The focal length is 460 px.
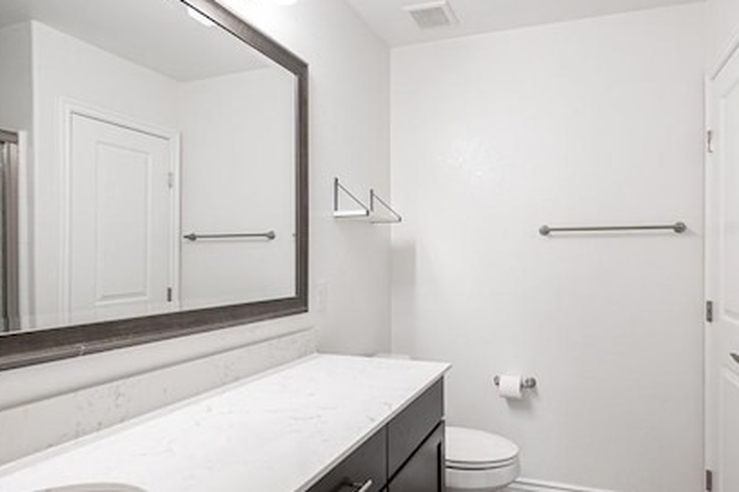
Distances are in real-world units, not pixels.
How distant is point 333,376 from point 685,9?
7.03 ft

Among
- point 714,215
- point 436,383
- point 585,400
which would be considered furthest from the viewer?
point 585,400

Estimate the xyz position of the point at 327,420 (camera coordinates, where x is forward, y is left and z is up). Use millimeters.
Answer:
(1055, 87, -399)

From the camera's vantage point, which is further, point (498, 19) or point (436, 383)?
point (498, 19)

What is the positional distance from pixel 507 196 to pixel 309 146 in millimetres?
1020

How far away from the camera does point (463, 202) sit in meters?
2.34

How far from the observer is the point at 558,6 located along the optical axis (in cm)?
203

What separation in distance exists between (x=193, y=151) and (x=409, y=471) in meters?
1.06

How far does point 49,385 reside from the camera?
97cm

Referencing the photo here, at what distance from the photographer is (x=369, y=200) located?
2.26 m

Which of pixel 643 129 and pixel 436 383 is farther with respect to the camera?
pixel 643 129

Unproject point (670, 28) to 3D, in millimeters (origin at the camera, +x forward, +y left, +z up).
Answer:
(1946, -1354, 971)

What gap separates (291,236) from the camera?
1.69 metres

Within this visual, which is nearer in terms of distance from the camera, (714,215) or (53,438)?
(53,438)

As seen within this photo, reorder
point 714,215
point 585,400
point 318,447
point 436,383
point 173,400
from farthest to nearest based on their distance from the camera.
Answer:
point 585,400
point 714,215
point 436,383
point 173,400
point 318,447

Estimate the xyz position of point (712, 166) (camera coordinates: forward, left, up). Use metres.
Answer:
(1.75, -1.42, 0.33)

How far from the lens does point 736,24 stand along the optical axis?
1497 mm

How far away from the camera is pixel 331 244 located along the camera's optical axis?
1.95 meters

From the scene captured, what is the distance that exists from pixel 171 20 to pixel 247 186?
48cm

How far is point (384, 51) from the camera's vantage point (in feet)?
8.16

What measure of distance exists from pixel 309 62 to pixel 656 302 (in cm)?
179

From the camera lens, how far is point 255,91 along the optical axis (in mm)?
1559

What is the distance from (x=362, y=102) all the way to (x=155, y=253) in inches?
51.8
